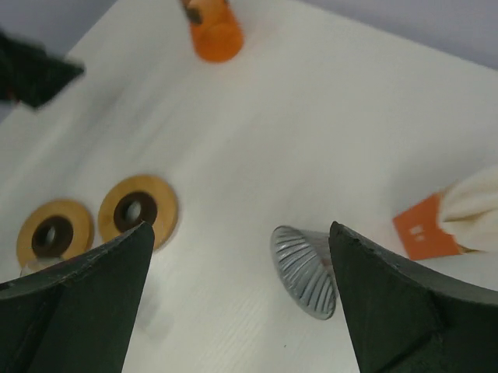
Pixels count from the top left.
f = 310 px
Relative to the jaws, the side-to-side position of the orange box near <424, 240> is 18.1 cm to the right.
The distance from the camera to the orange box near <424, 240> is 30.4 cm.
